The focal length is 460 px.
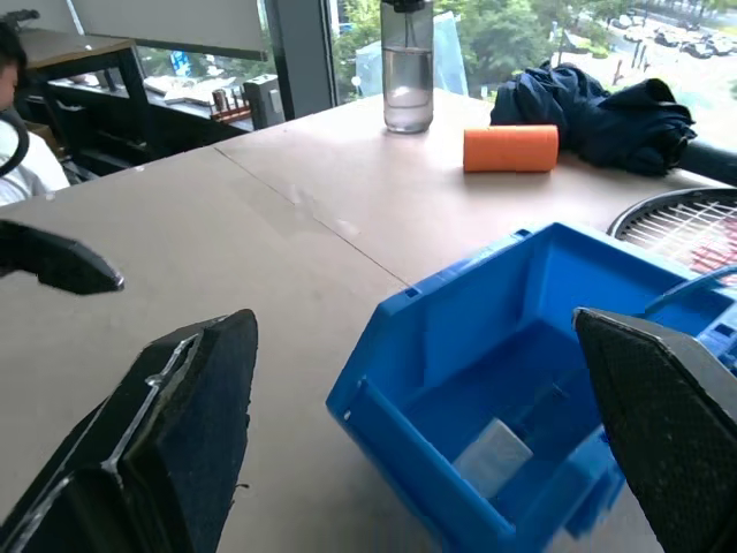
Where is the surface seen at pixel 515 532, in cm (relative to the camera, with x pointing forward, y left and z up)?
(16.5, -5.6, -9.4)

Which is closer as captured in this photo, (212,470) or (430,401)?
(212,470)

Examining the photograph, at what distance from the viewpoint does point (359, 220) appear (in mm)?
473

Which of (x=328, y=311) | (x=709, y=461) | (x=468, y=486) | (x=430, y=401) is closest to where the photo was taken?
(x=709, y=461)

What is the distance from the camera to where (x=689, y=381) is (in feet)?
0.219

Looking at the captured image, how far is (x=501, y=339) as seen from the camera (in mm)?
302

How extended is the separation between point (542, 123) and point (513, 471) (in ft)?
1.530

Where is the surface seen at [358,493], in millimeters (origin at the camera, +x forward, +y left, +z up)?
(225, 2, -108)

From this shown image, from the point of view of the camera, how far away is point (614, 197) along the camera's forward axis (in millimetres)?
471

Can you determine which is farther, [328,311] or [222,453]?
[328,311]

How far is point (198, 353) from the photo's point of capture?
7.3cm

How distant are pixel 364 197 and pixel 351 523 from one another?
367mm

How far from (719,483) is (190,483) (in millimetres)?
74

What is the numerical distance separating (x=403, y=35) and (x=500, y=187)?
25.7cm

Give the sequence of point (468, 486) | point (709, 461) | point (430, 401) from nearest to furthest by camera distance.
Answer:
point (709, 461) < point (468, 486) < point (430, 401)

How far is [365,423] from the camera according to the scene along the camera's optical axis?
0.216 m

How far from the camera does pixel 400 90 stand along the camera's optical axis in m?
0.644

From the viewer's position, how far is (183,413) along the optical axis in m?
0.063

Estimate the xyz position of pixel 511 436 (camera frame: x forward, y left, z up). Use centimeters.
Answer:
(23.0, -7.6, -8.1)

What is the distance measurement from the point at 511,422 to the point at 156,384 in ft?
0.733

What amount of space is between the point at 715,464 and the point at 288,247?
402 millimetres

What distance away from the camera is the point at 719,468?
62mm
